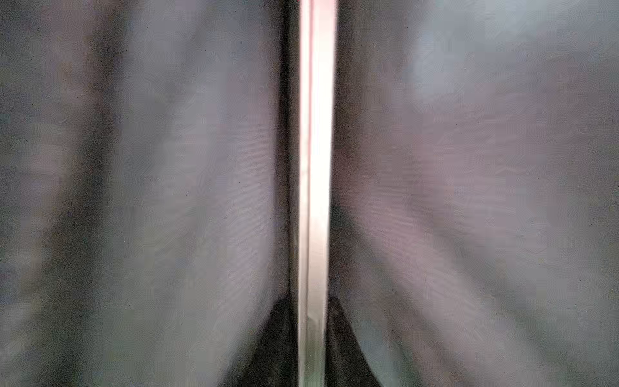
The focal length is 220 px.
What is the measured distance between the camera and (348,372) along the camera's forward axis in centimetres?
6.1

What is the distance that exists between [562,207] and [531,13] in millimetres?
45

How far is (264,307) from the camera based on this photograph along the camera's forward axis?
0.078 m

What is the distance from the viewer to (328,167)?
7.5 cm

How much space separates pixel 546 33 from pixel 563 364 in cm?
7.5

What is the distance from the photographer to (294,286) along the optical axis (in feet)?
0.263

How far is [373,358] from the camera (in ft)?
0.349

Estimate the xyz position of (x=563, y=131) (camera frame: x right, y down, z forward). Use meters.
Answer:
(0.060, -0.013, 0.050)

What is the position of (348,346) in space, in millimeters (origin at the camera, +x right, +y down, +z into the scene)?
(14, 47, 70)

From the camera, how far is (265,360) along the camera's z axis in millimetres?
64

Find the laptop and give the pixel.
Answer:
(315, 151)

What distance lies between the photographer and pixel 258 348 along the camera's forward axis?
0.225 feet

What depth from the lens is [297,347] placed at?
0.081 metres
